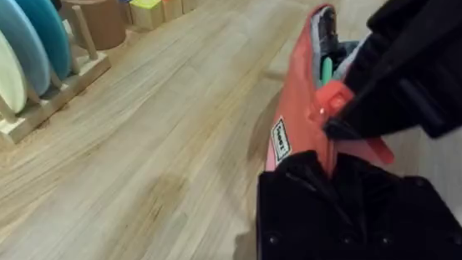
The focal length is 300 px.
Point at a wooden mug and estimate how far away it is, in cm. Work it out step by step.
Position in the image: (99, 3)
Endpoints: (68, 22), (119, 8)
Apparent size = sqrt((119 - 68)^2 + (22 - 8)^2) = 53 px
Physical size ≈ 5.6 cm
Distance = focal length * physical size / apparent size = 300 * 5.6 / 53 = 31.7 cm
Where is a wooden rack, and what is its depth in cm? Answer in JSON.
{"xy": [15, 125], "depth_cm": 25.9}
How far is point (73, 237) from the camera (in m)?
0.22
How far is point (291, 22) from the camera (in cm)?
44.9
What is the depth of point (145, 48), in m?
0.37
